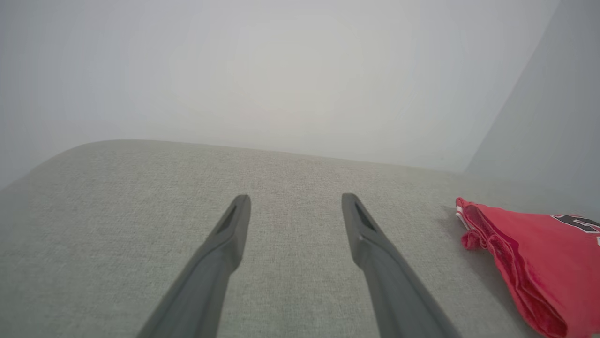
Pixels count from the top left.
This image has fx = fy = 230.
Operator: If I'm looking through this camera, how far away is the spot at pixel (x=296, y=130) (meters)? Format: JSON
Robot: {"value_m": 0.606}
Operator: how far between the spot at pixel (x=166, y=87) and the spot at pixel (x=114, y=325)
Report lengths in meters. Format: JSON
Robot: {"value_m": 0.522}
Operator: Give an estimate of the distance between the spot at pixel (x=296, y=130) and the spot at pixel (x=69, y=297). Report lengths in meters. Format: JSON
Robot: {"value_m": 0.522}
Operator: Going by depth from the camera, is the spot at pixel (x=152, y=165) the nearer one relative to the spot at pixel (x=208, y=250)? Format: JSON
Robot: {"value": false}
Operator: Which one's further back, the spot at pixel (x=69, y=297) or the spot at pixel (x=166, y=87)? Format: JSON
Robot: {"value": "spot at pixel (x=166, y=87)"}
